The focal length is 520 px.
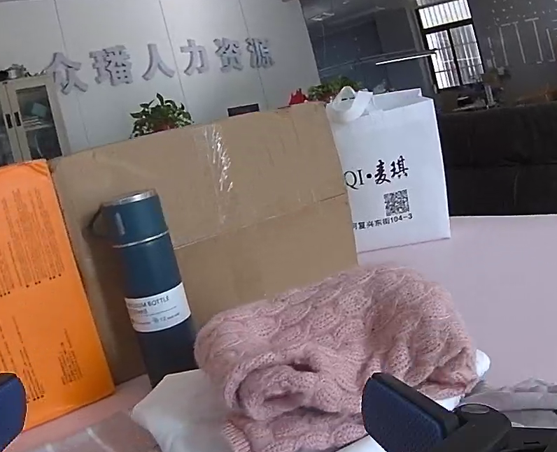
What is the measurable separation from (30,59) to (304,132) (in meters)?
4.01

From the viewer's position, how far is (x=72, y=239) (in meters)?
0.55

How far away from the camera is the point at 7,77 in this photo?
3.52 metres

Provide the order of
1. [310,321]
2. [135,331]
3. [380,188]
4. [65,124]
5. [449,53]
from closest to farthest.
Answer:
[310,321]
[135,331]
[380,188]
[65,124]
[449,53]

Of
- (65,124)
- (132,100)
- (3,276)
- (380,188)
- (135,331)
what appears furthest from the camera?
(132,100)

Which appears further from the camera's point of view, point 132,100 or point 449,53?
point 449,53

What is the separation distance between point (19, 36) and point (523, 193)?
156.28 inches

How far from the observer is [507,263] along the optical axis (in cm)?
73.3

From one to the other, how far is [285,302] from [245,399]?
111 millimetres

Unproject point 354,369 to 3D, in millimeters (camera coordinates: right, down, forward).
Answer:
(56, 100, 358)

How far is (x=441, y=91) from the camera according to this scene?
6.13 metres

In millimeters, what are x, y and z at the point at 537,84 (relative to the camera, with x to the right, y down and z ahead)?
(3236, -1733, 5734)

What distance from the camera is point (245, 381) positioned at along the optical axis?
34.3cm

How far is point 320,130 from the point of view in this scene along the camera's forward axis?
2.511 ft

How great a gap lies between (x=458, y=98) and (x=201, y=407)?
633.5 cm

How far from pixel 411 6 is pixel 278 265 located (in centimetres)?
614.5

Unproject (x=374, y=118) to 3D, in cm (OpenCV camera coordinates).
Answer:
(16.2, -17.7, 84.6)

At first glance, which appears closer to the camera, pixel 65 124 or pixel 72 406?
pixel 72 406

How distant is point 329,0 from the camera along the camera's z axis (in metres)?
6.08

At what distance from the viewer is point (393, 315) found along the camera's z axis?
0.39 metres

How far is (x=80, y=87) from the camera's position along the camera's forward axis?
13.950 ft

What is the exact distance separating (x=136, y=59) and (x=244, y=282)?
4.52 m

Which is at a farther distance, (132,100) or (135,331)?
(132,100)
